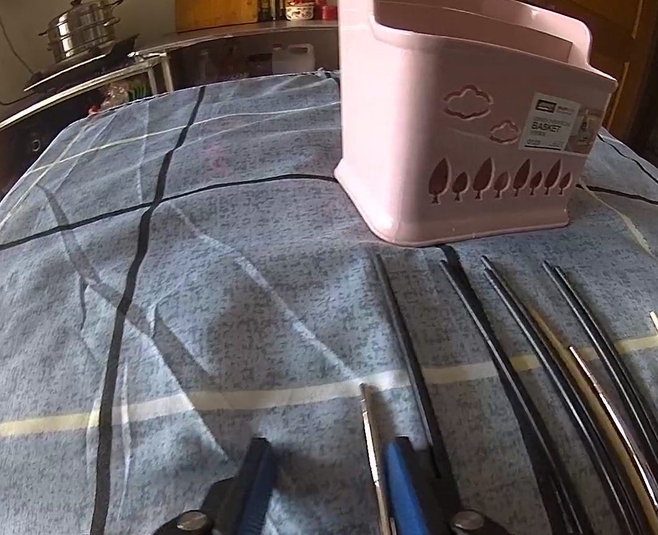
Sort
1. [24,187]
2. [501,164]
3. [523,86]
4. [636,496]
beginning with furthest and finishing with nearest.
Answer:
[24,187]
[501,164]
[523,86]
[636,496]

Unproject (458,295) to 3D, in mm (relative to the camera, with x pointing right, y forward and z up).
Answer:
(60, 169, -11)

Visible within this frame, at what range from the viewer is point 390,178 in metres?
0.187

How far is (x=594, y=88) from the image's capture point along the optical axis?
156 mm

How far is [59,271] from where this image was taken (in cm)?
18.9

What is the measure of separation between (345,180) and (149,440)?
187 mm

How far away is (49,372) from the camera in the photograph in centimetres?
13.8

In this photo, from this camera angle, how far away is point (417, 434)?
0.118 meters

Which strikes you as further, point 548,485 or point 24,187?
point 24,187

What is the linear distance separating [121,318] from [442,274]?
0.508 ft

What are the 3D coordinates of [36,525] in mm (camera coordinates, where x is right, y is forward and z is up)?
(-115, 87, -89)

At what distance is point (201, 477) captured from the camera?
4.23 inches

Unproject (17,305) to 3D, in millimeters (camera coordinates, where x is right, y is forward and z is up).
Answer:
(-186, 171, -10)

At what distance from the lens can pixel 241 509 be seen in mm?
72

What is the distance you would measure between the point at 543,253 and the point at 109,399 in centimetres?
23.1

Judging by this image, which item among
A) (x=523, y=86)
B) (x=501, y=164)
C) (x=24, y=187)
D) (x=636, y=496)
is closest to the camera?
(x=636, y=496)

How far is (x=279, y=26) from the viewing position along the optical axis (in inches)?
39.37

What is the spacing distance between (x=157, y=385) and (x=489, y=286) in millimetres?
155

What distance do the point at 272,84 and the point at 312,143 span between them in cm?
20.7

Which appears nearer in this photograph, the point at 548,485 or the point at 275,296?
the point at 548,485

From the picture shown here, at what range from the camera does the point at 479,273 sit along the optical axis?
0.593 ft

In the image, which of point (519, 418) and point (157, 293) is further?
point (157, 293)

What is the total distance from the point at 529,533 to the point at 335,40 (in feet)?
5.290
